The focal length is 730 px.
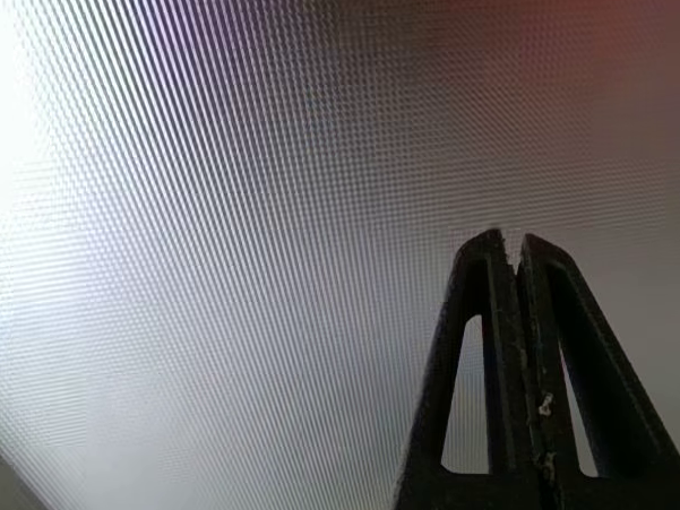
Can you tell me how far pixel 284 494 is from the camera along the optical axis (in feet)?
1.032

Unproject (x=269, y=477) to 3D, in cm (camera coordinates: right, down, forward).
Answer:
(-2.8, 9.2, 30.7)

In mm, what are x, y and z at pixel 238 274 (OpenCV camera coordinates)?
(-31, 6, 240)

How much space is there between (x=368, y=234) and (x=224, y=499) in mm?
143

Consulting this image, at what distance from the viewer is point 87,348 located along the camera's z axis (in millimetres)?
256

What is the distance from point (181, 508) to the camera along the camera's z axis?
0.996 feet

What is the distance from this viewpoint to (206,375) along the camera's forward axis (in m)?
0.267

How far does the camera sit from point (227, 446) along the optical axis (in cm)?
29.0

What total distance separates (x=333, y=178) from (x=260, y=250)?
0.034 metres

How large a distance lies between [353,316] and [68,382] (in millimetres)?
99

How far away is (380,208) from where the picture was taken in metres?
0.224

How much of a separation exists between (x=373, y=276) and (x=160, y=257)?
6.6 cm

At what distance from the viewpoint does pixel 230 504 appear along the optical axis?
31.0 cm

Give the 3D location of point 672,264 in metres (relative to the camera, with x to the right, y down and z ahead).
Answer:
(0.112, 0.003, 0.233)

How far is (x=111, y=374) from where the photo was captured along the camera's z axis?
0.869ft

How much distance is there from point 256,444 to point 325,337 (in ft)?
0.211

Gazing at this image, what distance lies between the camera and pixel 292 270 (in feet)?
0.783
